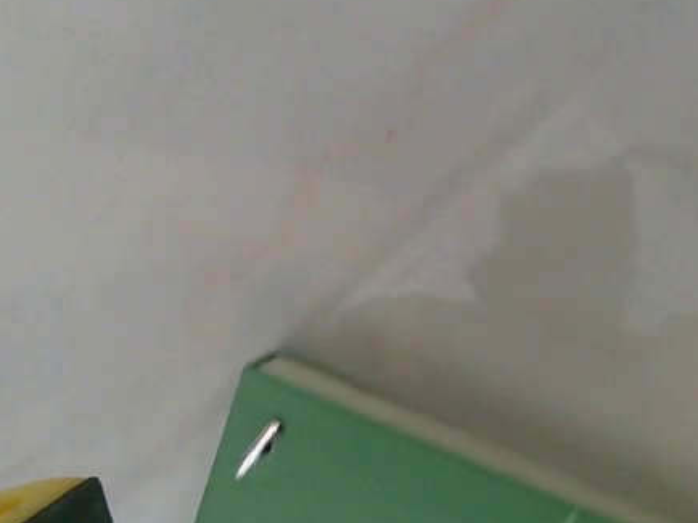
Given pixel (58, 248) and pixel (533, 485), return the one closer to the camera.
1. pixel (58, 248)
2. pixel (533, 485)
2

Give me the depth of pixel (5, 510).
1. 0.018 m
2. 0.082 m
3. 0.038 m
2

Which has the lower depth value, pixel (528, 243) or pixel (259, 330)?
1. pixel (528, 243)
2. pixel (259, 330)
1

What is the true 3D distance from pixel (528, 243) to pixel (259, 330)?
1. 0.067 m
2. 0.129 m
1

